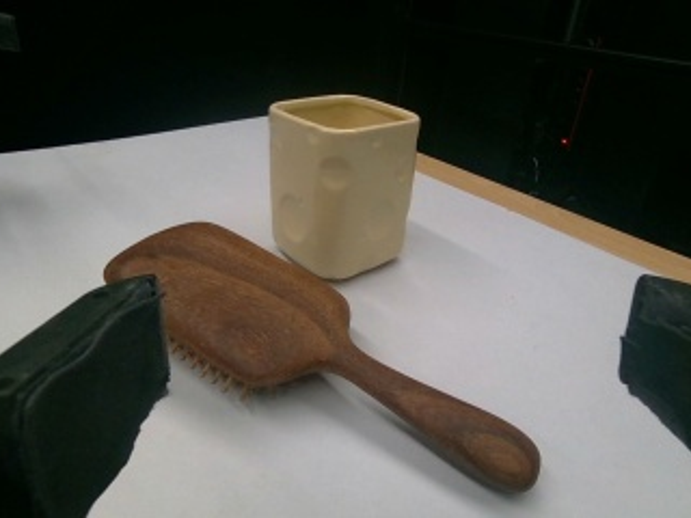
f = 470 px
nearer to lens (the point at column 575, row 404 / the point at column 11, row 223)	The point at column 575, row 404
the point at column 644, row 147 distance from lens	153.9 centimetres
depth of the point at column 175, row 370	25.3 centimetres
